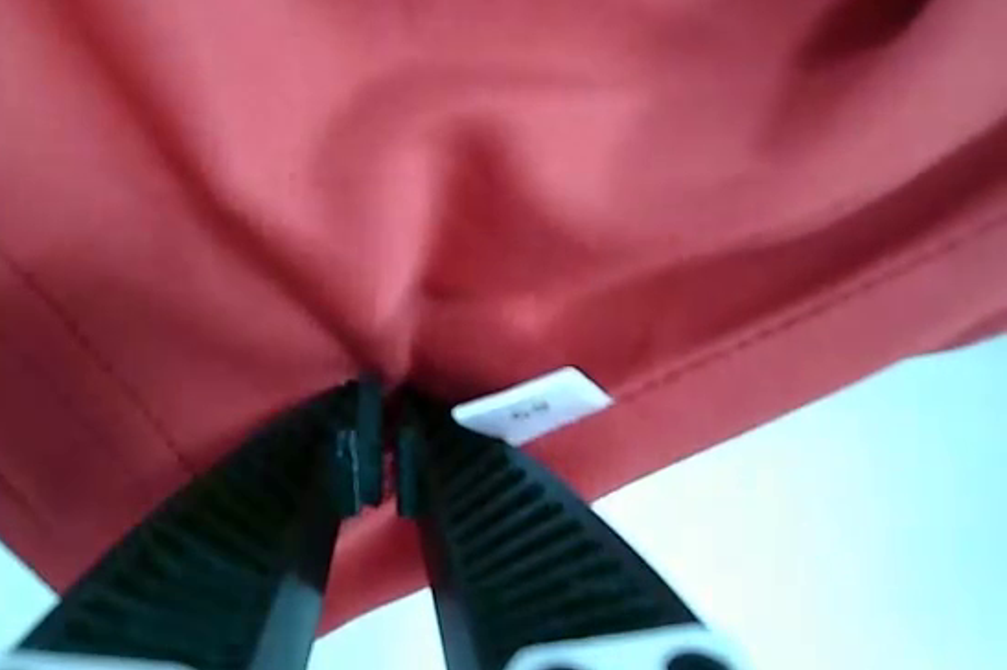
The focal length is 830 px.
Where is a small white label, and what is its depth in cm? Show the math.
Location: (518, 415)
Endpoints: (473, 430), (596, 386)
Span in pixels = √((596 − 473)² + (430 − 386)²) = 131 px
Real span ≈ 1.9 cm
Depth = focal length × real span ÷ span in pixels = 830 × 1.9 ÷ 131 = 12.0 cm
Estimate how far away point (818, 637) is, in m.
0.154
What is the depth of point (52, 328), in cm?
12.4
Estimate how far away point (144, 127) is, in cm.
11.3
